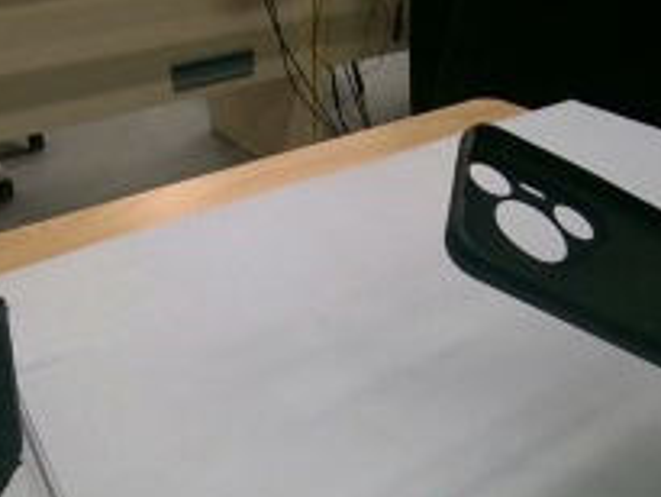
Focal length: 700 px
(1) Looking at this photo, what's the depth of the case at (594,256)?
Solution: 25.2 cm
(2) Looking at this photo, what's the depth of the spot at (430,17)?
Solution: 150.6 cm
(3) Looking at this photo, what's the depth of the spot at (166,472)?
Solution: 29.4 cm
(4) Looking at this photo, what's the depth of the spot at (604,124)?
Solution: 63.8 cm
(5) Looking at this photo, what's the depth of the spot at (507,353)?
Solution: 36.9 cm
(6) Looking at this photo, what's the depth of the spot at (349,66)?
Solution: 183.7 cm
